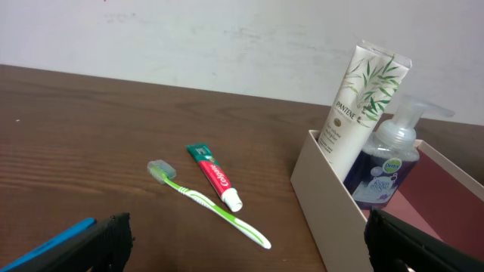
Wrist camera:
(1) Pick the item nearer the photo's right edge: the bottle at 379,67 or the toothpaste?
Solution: the bottle
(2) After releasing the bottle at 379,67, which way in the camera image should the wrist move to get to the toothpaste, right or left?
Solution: left
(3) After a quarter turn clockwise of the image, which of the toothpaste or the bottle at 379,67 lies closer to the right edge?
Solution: the bottle
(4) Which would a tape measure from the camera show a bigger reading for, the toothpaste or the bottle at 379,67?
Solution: the toothpaste
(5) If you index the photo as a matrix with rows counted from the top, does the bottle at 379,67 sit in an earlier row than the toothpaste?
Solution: yes
